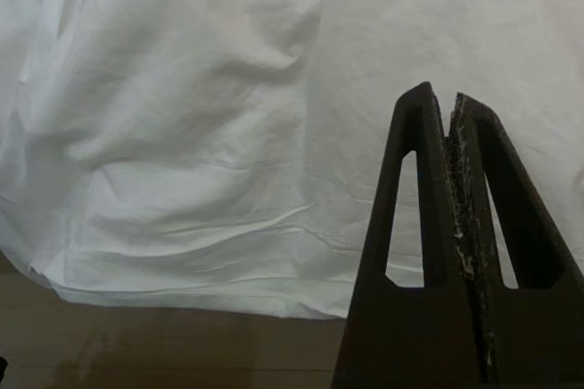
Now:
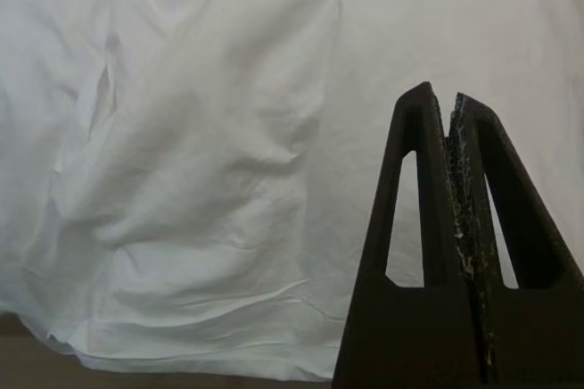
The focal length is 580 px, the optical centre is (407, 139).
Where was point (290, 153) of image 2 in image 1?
[287, 57]
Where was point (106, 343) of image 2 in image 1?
[85, 273]
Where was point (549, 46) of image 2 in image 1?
out of view
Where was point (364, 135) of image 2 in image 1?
[373, 30]
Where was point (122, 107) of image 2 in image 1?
[89, 2]
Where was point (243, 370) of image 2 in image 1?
[240, 306]
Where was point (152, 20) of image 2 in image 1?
out of view
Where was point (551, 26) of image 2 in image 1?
out of view
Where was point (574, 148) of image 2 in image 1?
out of view
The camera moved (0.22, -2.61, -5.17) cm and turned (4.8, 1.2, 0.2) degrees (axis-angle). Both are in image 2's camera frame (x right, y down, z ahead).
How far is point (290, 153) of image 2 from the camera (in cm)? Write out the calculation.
Match in image 1: (287, 57)
Lens distortion: small
Without the rotation = (287, 57) rotated by (-4.8, -1.2, -0.2) degrees = (275, 106)
Disparity in y = 106 - 153 = -47 px
Pixels from centre = 106 - 139 = -33 px
Depth = (focal length * move down - pixels from centre * move ahead) / disparity = (580 * (-2.61) - (-33) * (-5.17)) / (-47) = (-1513.8 - 170.61) / (-47) = -1684.41 / (-47) = 35.8 cm
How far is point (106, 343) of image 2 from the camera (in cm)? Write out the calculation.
Match in image 1: (85, 273)
Lens distortion: small
Without the rotation = (85, 273) rotated by (-4.8, -1.2, -0.2) degrees = (62, 329)
Disparity in x = 62 - 106 = -44 px
Pixels from centre = 62 - 407 = -345 px
Depth = (focal length * move right - pixels from centre * move ahead) / disparity = (580 * 0.22 - (-345) * (-5.17)) / (-44) = (127.6 - 1783.65) / (-44) = -1656.05 / (-44) = 37.6 cm
